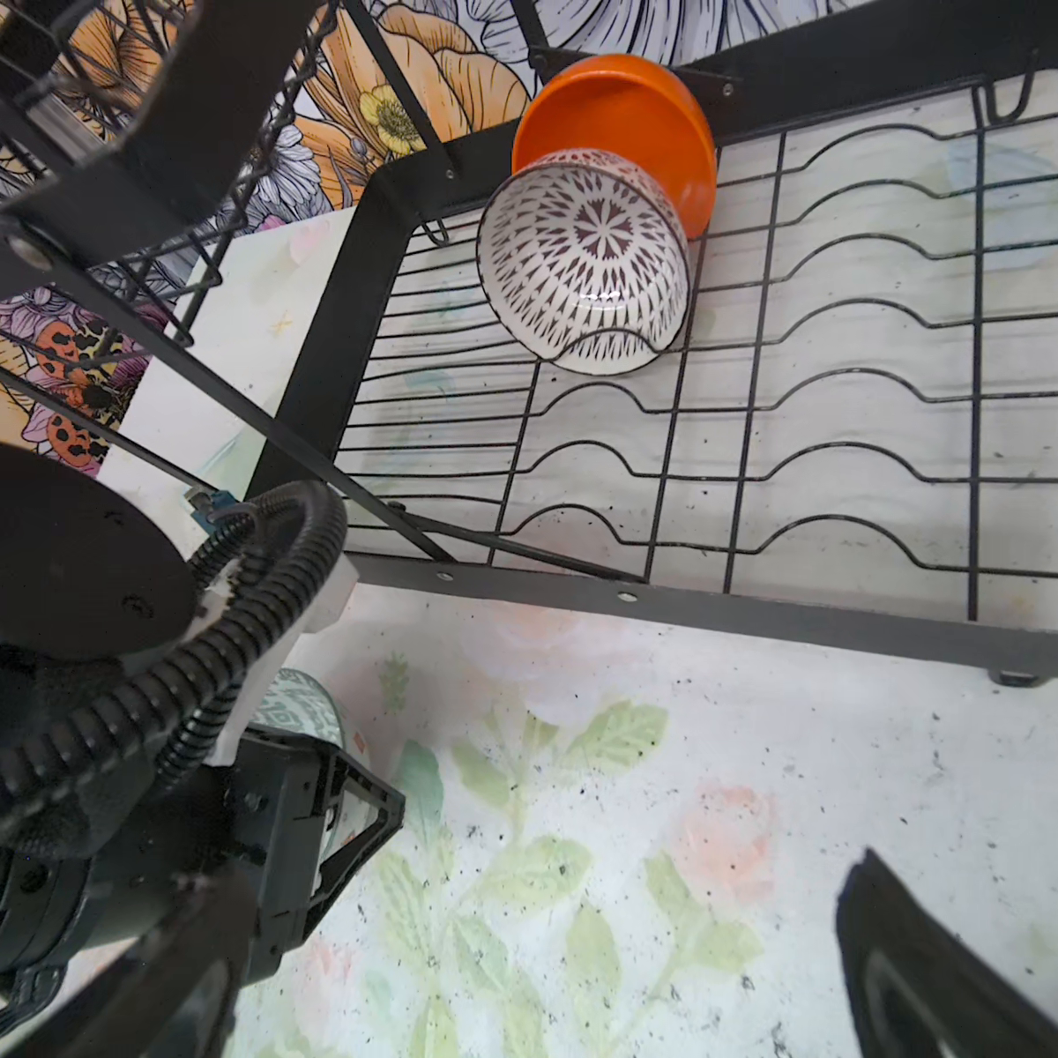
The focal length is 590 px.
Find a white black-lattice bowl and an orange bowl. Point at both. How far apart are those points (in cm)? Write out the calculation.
White black-lattice bowl: pixel (579, 236), depth: about 33.0 cm
Orange bowl: pixel (614, 104), depth: about 29.8 cm
Difference in the image plane: about 4.8 cm
Depth difference = 33.0 - 29.8 = 3.2 cm
Distance = sqrt(difference in the image plane^2 + depth difference^2) = sqrt(4.8^2 + 3.2^2) = 5.8 cm
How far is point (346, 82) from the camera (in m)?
0.482
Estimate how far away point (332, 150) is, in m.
0.546
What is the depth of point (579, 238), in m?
0.331
